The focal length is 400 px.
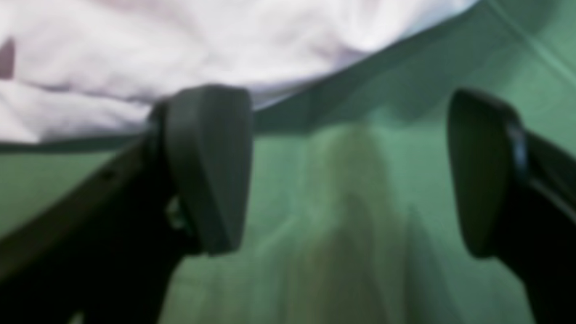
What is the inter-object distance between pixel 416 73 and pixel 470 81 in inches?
0.85

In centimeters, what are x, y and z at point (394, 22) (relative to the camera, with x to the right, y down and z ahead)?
(3.9, -5.1, 14.0)

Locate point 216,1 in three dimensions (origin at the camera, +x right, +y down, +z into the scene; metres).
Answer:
(-0.027, -0.063, 0.160)

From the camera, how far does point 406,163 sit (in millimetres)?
148

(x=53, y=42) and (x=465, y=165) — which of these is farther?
(x=53, y=42)

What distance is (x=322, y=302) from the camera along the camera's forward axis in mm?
147

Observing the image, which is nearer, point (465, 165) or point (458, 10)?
point (465, 165)

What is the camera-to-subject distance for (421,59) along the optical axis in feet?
0.516

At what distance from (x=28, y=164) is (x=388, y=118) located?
0.571 ft

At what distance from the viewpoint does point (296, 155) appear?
0.550 feet

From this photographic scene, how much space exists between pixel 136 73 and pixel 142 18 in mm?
23

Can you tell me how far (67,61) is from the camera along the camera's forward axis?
182 millimetres

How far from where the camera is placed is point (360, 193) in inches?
5.99

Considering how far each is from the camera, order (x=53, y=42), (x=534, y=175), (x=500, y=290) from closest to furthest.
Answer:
(x=534, y=175) < (x=500, y=290) < (x=53, y=42)

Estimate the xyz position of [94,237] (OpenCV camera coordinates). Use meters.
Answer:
(-0.031, 0.012, 0.070)

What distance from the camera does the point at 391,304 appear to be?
0.137 m

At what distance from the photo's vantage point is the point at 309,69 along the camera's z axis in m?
0.151

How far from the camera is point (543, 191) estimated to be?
0.215 ft

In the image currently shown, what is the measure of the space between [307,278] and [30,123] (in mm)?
145

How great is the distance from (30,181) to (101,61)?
0.076 m

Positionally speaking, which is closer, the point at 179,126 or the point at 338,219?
the point at 179,126

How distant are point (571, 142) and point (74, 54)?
0.655ft

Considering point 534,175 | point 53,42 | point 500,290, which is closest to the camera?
point 534,175
